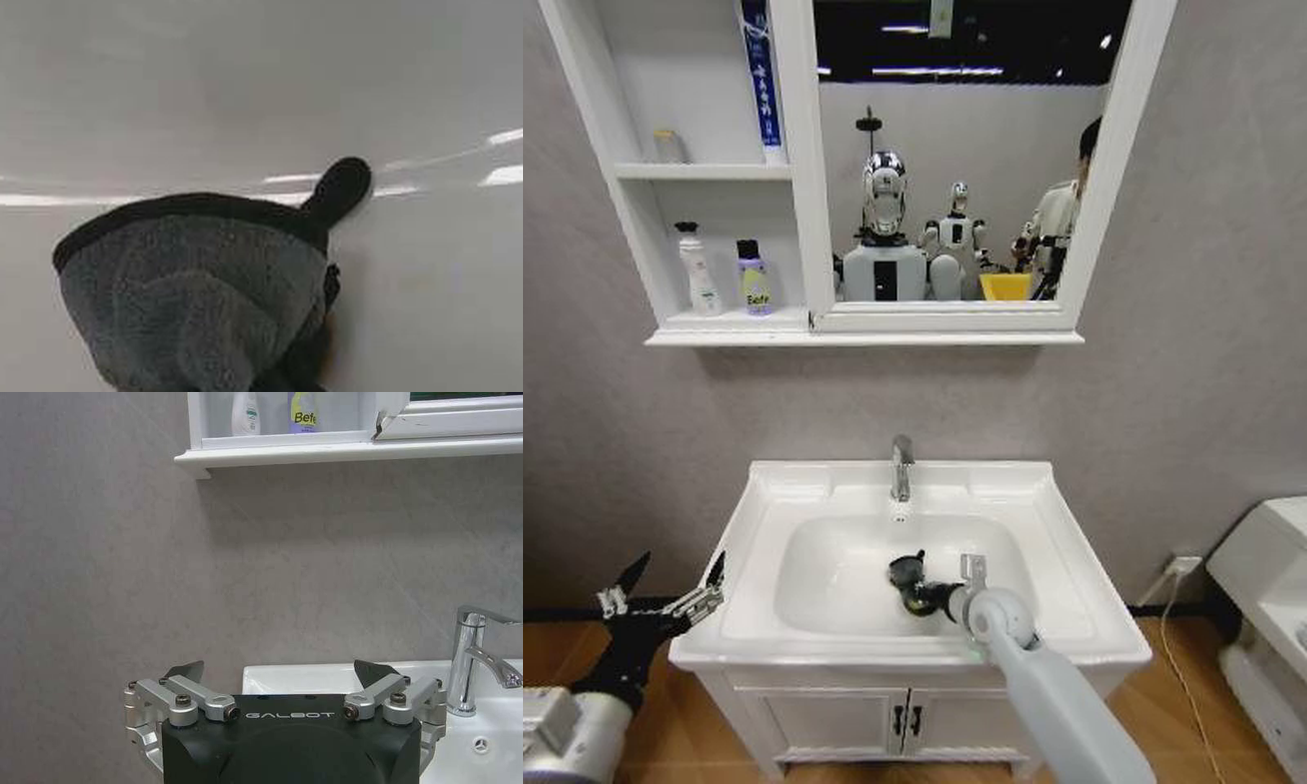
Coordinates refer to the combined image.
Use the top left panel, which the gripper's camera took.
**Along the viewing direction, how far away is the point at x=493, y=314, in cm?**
~24.1 centimetres.

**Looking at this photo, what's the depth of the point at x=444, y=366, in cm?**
~23.8 centimetres.

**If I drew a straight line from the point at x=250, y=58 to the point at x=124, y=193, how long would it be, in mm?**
~75 millimetres.

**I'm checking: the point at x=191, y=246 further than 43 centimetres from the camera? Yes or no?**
No.

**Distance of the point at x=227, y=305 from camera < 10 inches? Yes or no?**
Yes.

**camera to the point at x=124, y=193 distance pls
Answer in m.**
~0.294 metres.

